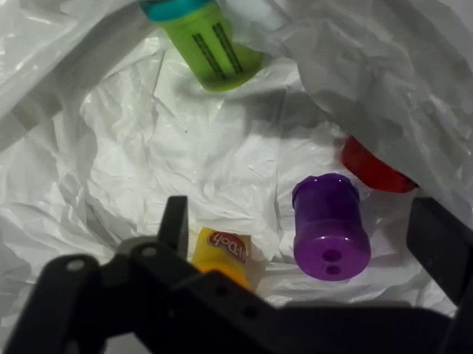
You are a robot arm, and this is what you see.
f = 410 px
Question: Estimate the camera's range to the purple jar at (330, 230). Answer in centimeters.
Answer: 24.4 centimeters

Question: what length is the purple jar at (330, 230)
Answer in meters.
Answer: 0.069 meters

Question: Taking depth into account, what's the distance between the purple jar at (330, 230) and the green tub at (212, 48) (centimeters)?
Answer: 12.7 centimeters

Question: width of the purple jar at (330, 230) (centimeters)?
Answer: 4.1 centimeters

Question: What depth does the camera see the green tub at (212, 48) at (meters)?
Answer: 0.197 meters

